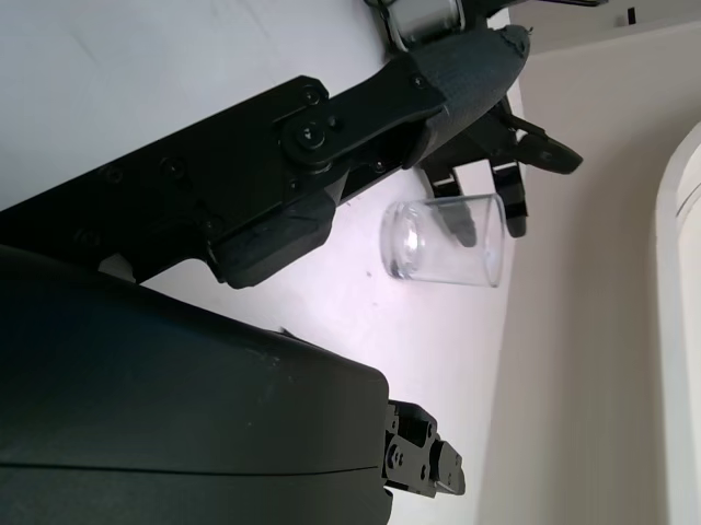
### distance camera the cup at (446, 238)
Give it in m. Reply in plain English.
In camera coordinates, the cup at (446, 238) has a depth of 0.276m.

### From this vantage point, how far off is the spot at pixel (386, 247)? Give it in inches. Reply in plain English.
From the viewpoint of this photo, the spot at pixel (386, 247) is 11.1in away.

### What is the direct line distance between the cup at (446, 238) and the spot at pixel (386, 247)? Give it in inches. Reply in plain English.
Measured in 3D, the distance from the cup at (446, 238) to the spot at pixel (386, 247) is 2.0in.

